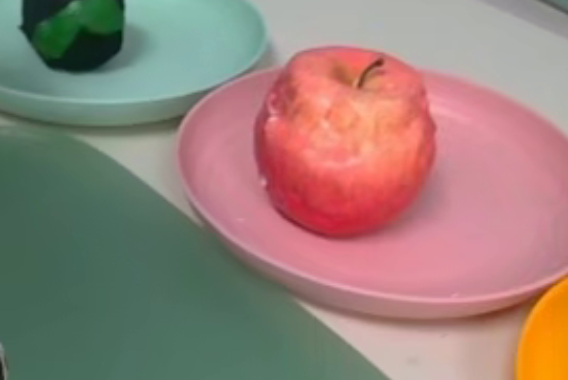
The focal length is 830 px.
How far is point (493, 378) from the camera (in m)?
0.309
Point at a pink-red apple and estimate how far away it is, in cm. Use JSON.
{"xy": [342, 118], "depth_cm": 32.8}
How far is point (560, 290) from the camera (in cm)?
32.8
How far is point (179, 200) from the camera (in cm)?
38.3
